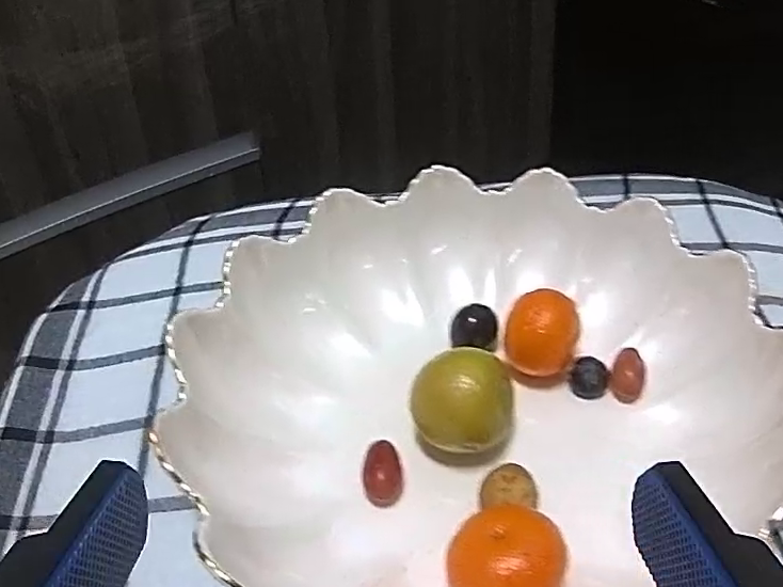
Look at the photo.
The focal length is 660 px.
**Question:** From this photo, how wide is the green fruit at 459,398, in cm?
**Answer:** around 4.5 centimeters

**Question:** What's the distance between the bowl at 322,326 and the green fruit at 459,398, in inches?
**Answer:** around 4.0 inches

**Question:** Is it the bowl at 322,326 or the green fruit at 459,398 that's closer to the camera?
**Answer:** the green fruit

